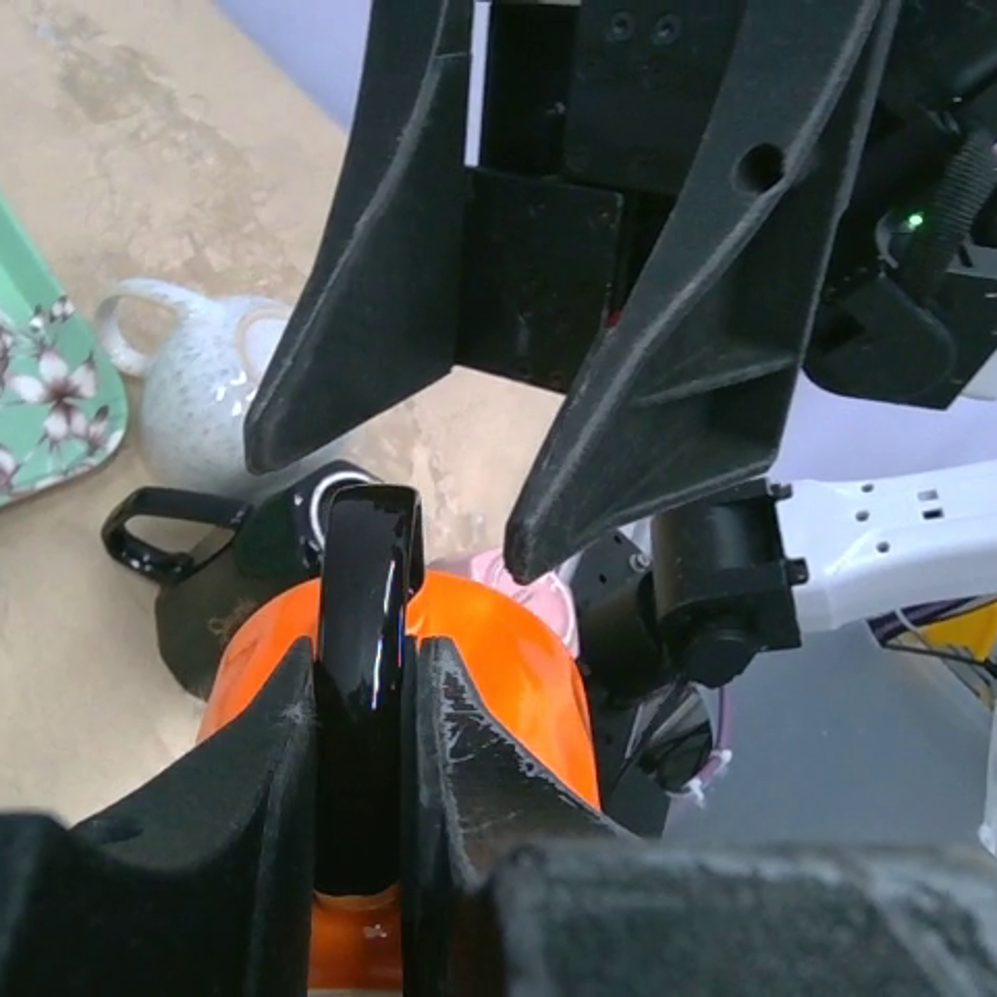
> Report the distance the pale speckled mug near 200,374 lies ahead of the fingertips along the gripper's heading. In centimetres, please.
21.5
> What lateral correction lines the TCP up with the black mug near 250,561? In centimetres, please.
6.1 left
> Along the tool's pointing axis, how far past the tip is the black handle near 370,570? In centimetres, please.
0.7
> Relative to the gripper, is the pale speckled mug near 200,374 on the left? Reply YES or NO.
YES
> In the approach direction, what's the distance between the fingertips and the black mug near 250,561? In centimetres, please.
13.3
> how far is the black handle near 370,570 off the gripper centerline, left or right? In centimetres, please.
0.2 left
